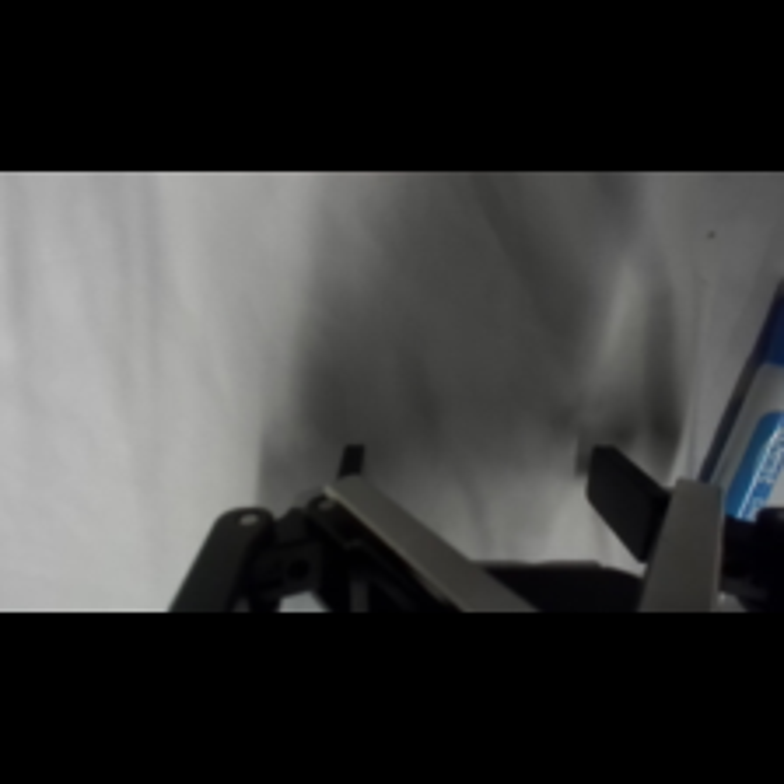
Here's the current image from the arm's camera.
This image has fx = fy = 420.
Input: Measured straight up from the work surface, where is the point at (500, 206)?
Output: roughly 0.0 centimeters
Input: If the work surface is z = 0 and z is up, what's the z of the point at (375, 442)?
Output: roughly 0.0 centimeters
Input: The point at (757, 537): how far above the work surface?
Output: roughly 6.3 centimeters
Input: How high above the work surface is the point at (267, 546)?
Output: roughly 6.6 centimeters
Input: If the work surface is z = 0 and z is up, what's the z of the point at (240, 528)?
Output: roughly 6.6 centimeters
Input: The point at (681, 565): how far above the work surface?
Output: roughly 8.2 centimeters
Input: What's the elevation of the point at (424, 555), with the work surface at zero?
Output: roughly 7.9 centimeters
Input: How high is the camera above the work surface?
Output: roughly 15.2 centimeters
